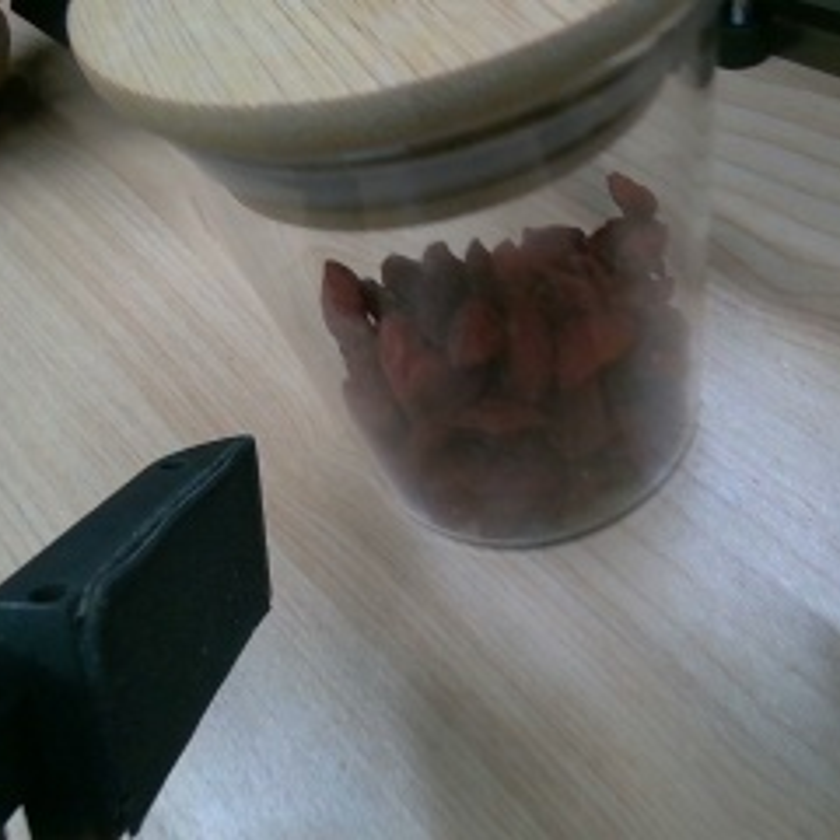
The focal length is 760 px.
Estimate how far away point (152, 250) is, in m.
0.193
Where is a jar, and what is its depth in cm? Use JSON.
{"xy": [453, 148], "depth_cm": 6.3}
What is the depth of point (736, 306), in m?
0.150
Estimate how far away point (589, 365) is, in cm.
9.7
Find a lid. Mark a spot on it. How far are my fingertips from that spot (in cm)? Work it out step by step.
Where the fingertips would meet: pixel (576, 463), depth ≈ 11.2 cm
Lid: pixel (313, 96), depth ≈ 5.8 cm
Forward = object depth − fingertip depth = 5.8 − 11.2 = -5.4 cm
Right of the fingertips ≈ -2.4 cm
Down from the fingertips ≈ -3.1 cm
Straight-line distance = √(forward² + right² + down²) = √((-5.4)² + (-2.4)² + (-3.1)²) = 6.7 cm
